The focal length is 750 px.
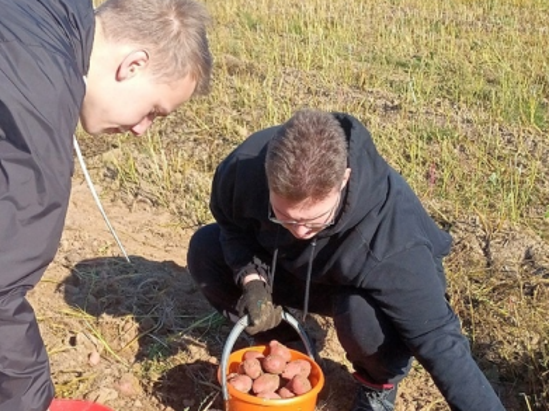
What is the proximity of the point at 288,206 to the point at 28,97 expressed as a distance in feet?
3.15

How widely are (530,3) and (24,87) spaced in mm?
8313

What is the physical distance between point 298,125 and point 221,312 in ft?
3.75

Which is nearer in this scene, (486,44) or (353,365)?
(353,365)

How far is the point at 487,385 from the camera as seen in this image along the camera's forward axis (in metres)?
2.21

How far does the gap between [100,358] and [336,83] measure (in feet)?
11.4

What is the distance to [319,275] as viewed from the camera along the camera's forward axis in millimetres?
2506

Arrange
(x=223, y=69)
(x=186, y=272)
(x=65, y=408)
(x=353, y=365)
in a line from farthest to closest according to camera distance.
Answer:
(x=223, y=69)
(x=186, y=272)
(x=353, y=365)
(x=65, y=408)

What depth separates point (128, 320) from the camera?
3.09m

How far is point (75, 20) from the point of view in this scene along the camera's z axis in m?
1.46

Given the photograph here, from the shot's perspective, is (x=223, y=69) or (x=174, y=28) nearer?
(x=174, y=28)

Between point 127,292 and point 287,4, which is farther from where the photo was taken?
point 287,4

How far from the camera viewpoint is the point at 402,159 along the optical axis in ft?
14.1

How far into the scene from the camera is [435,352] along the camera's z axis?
221 centimetres

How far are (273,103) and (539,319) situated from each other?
2.64 metres

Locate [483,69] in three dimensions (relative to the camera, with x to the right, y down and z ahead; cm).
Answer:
(161, -105, 598)

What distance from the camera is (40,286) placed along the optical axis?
10.8 feet

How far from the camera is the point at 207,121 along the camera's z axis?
16.5 ft

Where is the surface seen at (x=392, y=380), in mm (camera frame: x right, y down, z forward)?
(403, 603, 2600)

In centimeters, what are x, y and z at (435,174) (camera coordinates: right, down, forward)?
(86, -16, 412)

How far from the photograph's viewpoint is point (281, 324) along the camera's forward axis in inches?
118

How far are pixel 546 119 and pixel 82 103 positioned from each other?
4092 millimetres

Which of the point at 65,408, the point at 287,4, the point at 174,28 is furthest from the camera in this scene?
the point at 287,4
